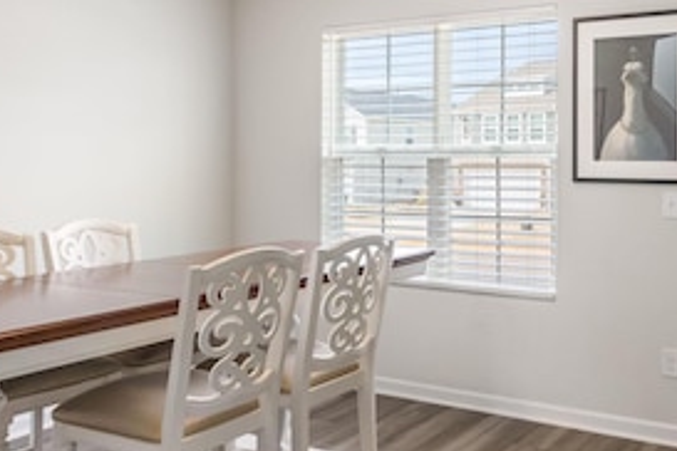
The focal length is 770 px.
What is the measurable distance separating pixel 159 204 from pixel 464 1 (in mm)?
2072

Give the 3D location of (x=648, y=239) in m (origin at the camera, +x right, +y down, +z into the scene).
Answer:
(1.43, 0.07, 3.38)

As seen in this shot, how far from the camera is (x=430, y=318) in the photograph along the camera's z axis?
421 cm

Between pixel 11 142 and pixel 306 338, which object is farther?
pixel 11 142

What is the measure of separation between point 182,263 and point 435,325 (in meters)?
1.52

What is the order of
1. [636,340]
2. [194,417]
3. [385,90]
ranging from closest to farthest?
[194,417] → [636,340] → [385,90]

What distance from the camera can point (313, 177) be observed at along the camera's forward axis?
183 inches

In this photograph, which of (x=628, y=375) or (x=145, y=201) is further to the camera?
(x=145, y=201)

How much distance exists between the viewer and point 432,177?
4.22 metres

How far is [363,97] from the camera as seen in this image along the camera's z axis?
448cm

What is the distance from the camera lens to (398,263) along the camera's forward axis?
316 centimetres

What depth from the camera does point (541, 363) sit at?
12.4 ft

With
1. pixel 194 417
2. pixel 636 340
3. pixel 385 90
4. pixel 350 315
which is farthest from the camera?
pixel 385 90

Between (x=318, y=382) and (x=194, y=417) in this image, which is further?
(x=318, y=382)

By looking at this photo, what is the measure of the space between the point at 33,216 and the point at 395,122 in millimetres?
1869

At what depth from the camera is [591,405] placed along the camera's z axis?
3.62 metres

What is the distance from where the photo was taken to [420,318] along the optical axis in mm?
4259

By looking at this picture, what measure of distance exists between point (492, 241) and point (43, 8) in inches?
98.9

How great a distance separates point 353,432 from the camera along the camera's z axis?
377cm

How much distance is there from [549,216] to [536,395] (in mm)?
895

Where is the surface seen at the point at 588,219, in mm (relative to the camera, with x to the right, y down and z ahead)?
(1209, -26, 3573)

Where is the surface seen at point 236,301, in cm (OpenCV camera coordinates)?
(-26, 20, 219)

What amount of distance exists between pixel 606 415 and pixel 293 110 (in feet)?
8.16
